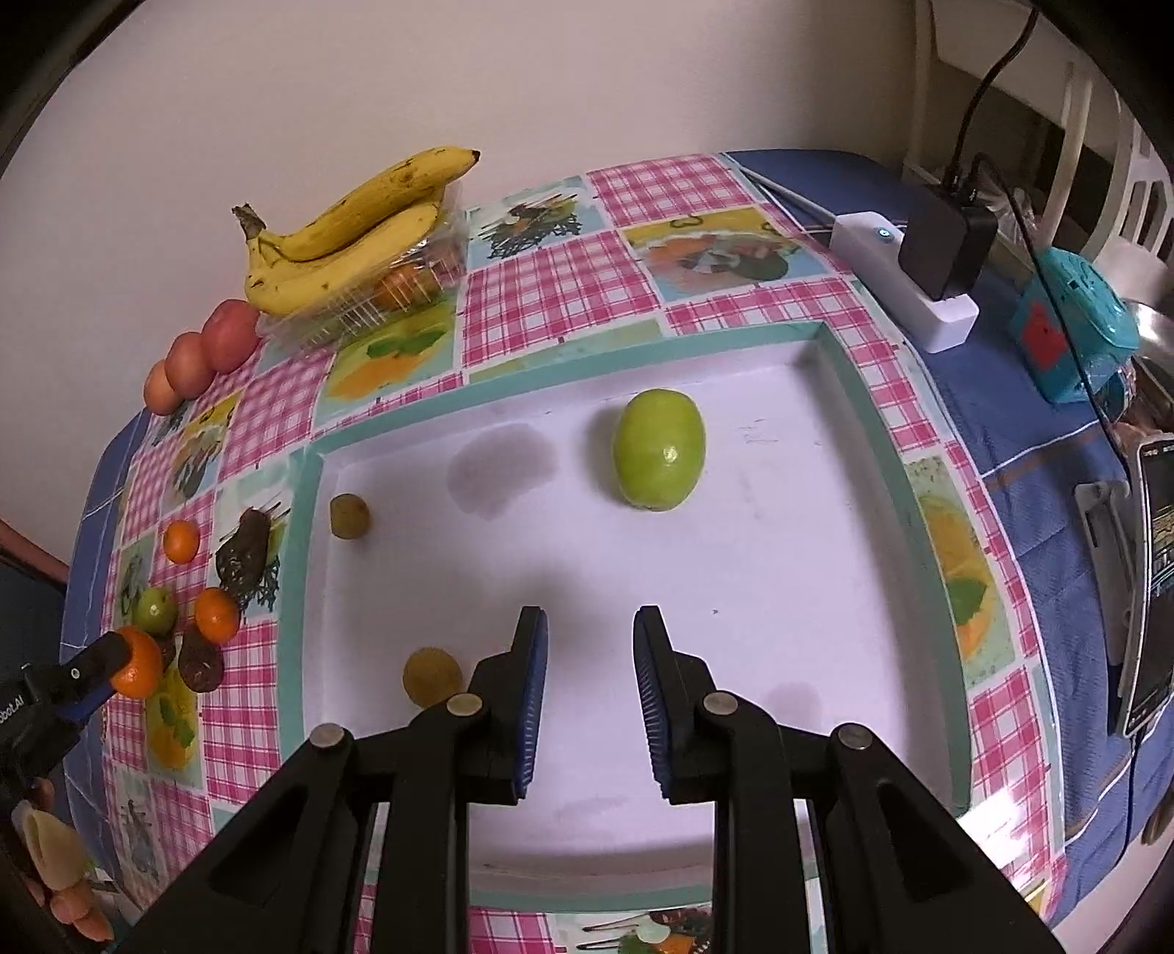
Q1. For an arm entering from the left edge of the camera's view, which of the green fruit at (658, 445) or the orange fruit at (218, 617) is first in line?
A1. The orange fruit

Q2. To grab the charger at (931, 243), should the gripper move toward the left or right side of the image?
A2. Right

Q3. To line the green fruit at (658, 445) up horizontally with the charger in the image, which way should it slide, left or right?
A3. Right

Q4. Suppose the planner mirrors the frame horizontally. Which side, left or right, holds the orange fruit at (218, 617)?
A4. Right

